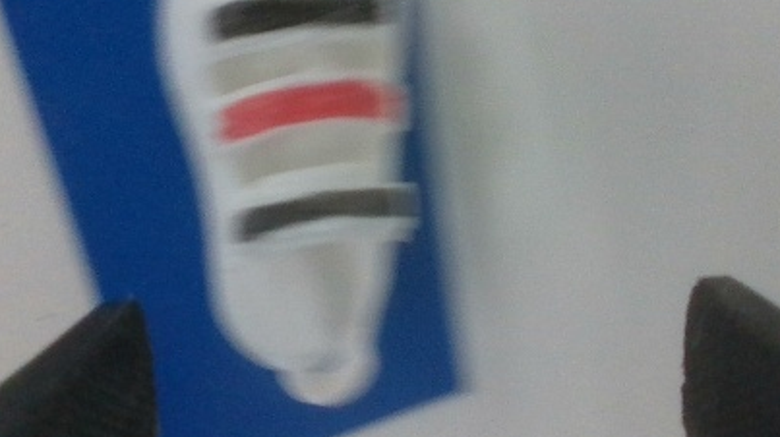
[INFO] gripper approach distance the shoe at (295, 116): 8.5 cm
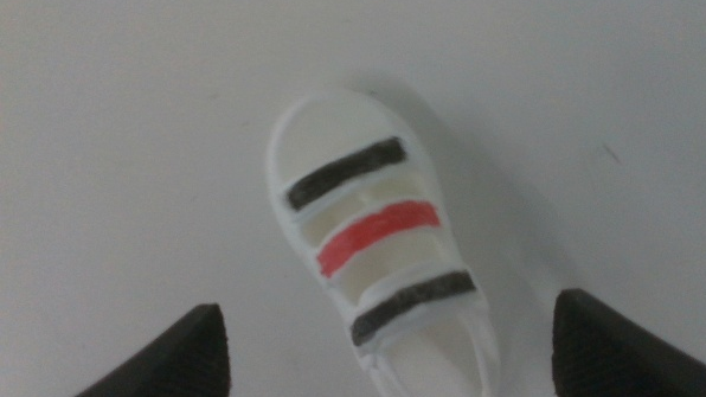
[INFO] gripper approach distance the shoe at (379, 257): 4.8 cm
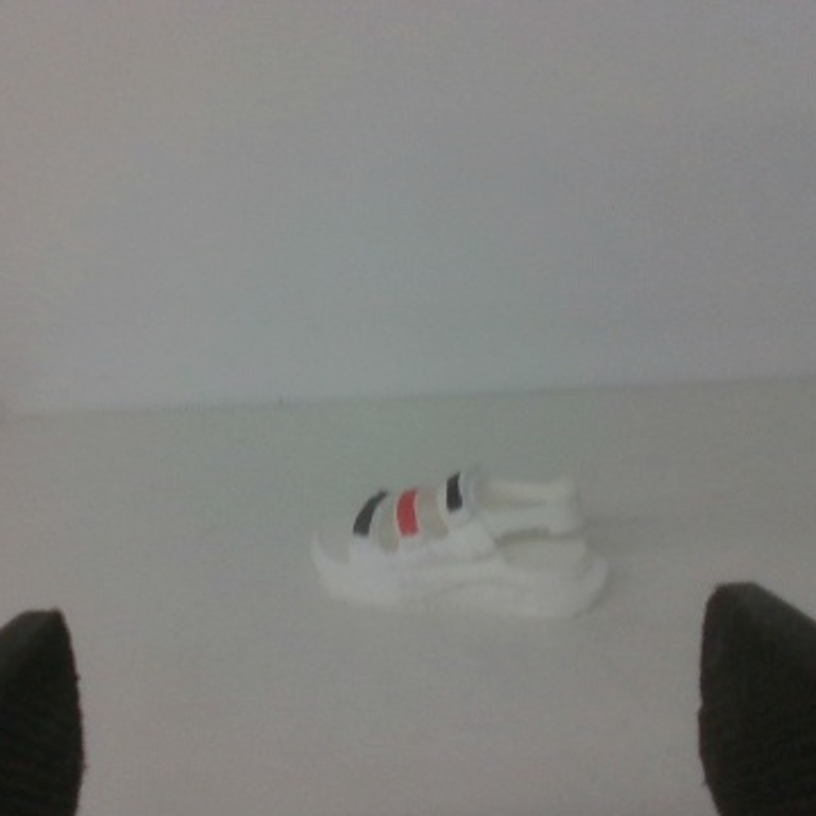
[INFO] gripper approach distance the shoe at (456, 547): 29.1 cm
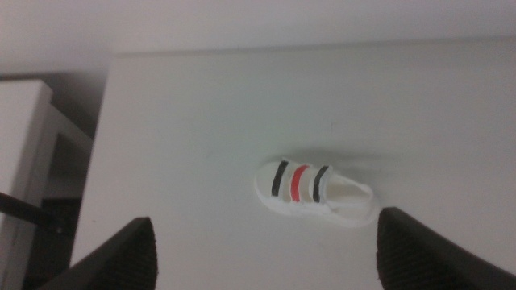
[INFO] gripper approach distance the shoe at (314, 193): 21.4 cm
